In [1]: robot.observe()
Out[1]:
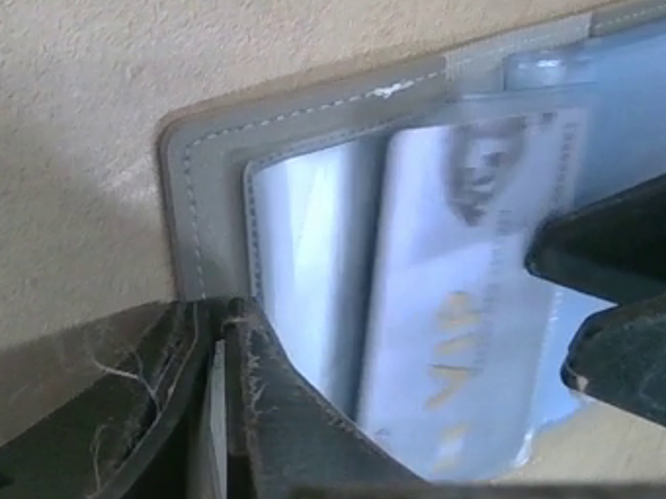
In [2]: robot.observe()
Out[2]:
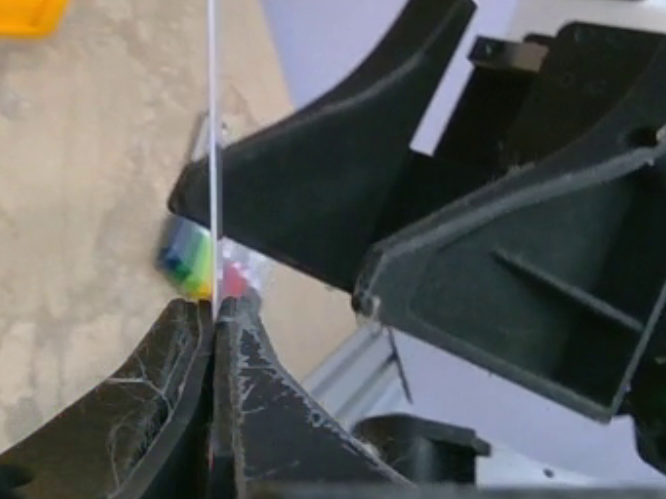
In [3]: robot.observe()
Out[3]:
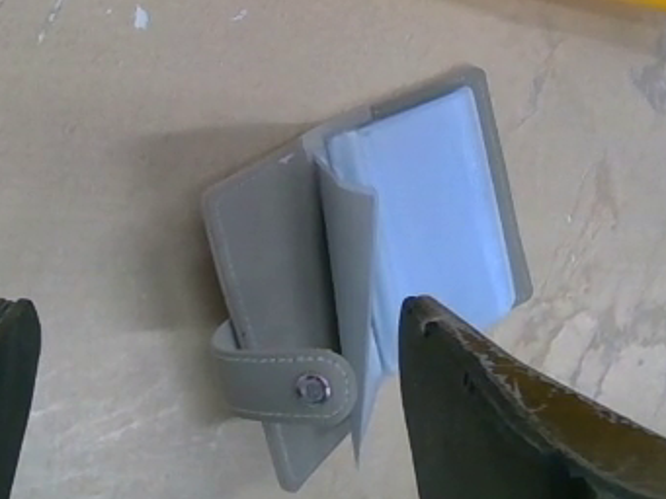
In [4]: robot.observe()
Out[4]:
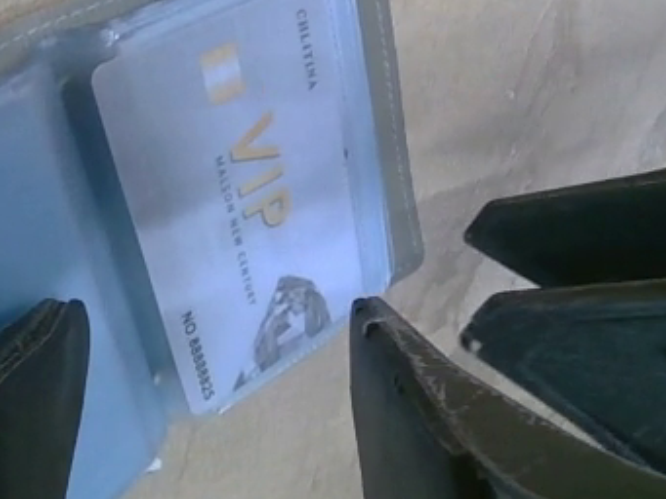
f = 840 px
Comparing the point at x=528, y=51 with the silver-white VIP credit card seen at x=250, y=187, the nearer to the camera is the silver-white VIP credit card seen at x=250, y=187.
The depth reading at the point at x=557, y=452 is eight centimetres.
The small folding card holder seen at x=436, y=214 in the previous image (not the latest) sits thirty-three centimetres from the camera.
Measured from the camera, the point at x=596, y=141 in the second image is twenty centimetres away.
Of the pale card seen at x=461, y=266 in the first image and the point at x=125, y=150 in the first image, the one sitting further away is the pale card seen at x=461, y=266 in the first image.
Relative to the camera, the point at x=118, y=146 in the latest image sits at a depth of fifteen centimetres.
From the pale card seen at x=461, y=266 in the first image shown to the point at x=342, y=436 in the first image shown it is ten centimetres.
